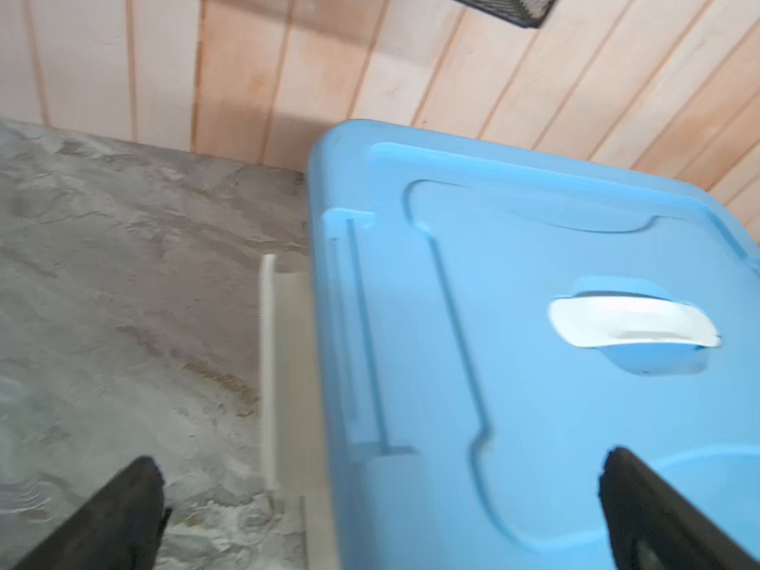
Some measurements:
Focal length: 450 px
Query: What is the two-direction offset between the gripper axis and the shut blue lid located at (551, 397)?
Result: 72 millimeters right, 55 millimeters down.
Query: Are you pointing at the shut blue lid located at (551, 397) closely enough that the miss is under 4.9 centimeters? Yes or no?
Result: No.
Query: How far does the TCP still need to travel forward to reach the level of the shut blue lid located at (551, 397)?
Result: 72 millimeters forward.
